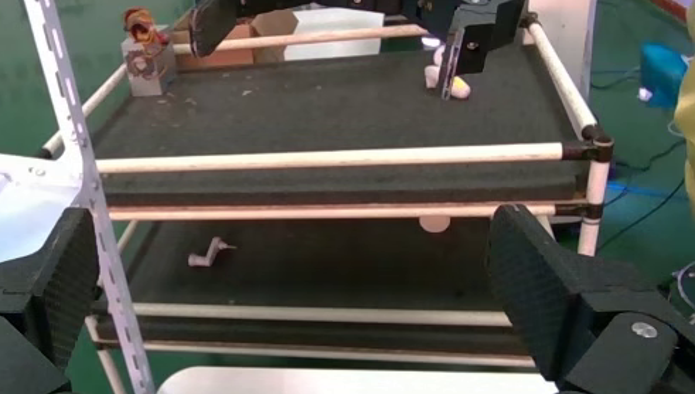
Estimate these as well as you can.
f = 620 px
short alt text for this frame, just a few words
Gripper facing a two-tier pipe-frame rack

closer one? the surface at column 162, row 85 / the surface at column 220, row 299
surface at column 220, row 299

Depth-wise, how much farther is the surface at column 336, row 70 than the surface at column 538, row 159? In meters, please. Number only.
0.55

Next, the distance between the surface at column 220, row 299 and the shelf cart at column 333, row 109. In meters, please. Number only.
0.50

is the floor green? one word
Yes

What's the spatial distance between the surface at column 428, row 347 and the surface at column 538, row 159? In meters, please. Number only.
0.49

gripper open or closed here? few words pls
Open, jaws wide apart

